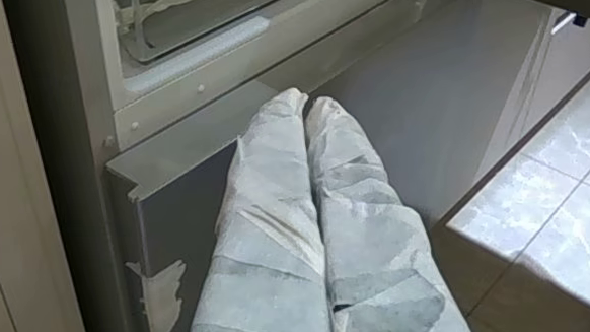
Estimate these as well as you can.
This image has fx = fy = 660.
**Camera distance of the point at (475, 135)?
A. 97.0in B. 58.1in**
B. 58.1in

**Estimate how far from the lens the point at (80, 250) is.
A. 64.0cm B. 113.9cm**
A. 64.0cm

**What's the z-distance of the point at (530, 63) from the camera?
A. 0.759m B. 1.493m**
B. 1.493m

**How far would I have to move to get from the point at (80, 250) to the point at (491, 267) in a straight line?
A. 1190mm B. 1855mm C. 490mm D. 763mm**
A. 1190mm

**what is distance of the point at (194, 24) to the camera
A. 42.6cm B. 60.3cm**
B. 60.3cm

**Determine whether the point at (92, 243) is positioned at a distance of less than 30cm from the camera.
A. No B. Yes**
A. No

